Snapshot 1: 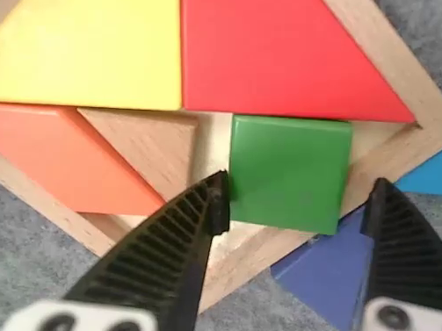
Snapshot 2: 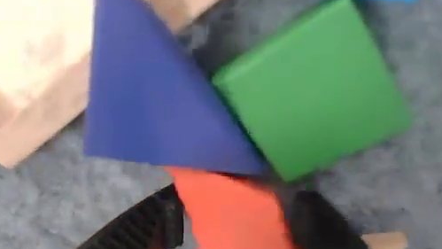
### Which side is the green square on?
Right.

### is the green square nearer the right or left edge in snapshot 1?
Right.

